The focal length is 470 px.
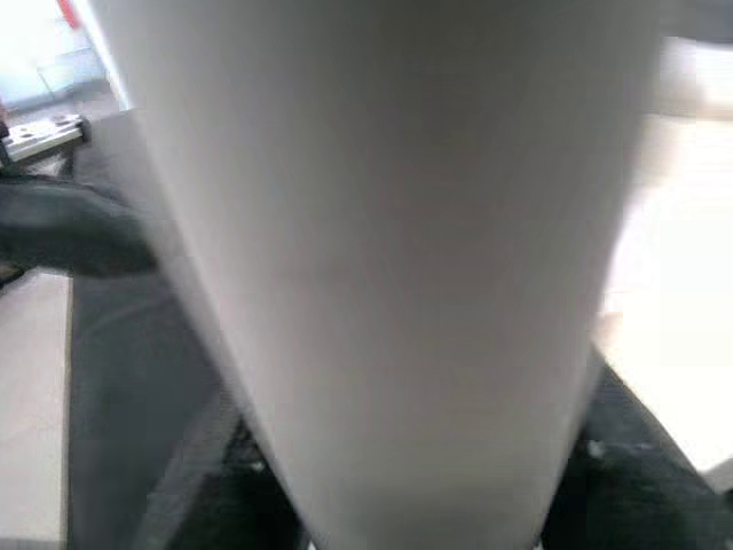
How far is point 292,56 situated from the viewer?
0.117 ft

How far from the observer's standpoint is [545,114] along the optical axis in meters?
0.038

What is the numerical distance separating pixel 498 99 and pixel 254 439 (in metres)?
0.050

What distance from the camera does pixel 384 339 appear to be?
0.049m

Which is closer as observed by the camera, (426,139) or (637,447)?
(426,139)

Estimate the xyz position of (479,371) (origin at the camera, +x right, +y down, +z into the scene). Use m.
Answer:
(0.013, 0.011, 0.052)

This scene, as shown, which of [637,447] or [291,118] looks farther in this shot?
[637,447]

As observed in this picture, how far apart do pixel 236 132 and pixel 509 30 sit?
0.076ft

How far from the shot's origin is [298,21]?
3.5 centimetres

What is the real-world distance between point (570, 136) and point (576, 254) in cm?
1.2

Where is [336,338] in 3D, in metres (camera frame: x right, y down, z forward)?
(-0.003, 0.007, 0.050)

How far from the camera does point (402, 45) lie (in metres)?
0.035

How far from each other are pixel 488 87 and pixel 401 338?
26 mm

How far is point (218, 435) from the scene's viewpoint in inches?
2.43

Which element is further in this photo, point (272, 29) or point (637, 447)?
point (637, 447)

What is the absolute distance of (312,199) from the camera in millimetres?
42

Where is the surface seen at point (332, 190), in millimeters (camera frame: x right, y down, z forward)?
(-3, -7, 41)

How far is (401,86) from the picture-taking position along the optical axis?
0.118 ft

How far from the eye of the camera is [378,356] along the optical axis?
0.051 meters
